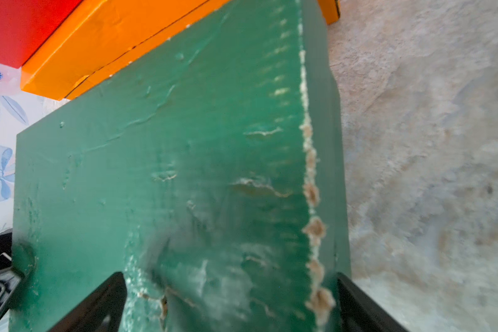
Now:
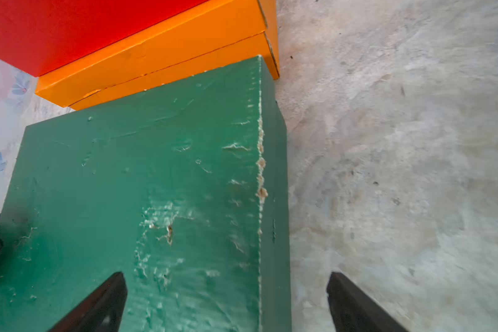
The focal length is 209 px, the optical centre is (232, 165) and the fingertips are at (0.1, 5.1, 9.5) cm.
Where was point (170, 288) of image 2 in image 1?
out of view
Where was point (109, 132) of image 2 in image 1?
[82, 144]
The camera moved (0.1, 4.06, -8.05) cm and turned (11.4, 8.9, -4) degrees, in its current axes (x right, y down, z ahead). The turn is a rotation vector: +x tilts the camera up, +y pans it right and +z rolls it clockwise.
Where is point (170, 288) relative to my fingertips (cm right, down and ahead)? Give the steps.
In image 1: out of view, so can't triangulate
Depth: about 14.6 cm
Right of the camera: about -4.3 cm
Down from the camera: about 8.0 cm
Offset = (right, down, depth) - fingertips = (-4.3, 8.0, 14.6) - (0.1, 5.1, 9.5) = (-4.4, 2.9, 5.1) cm
If I closed now, would that point be between the fingertips? no
